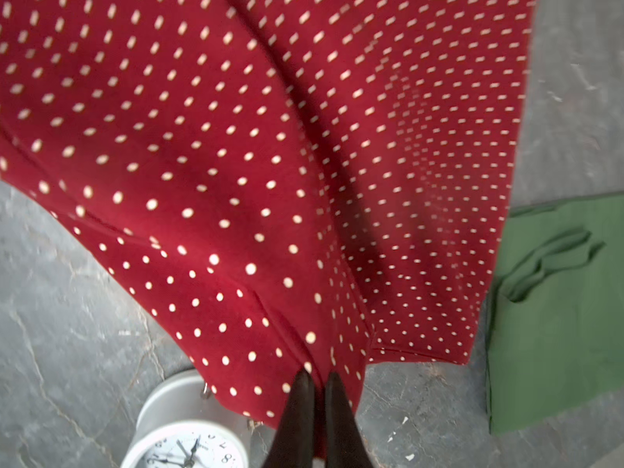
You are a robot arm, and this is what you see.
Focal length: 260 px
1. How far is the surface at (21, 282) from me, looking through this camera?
Its depth is about 17.7cm.
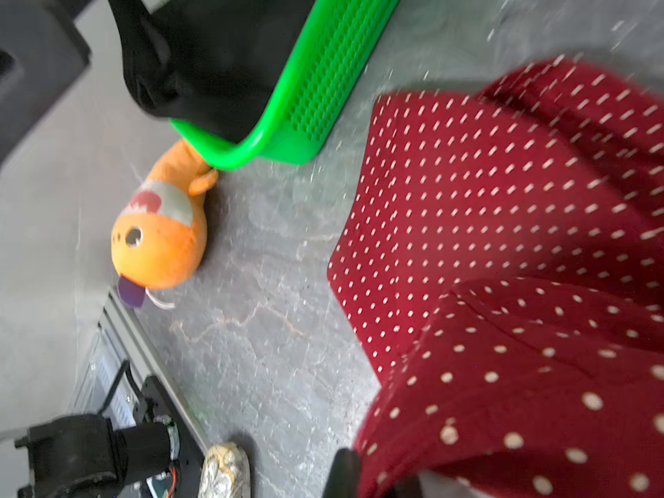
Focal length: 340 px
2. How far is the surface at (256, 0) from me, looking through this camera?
Its depth is about 42.4cm.
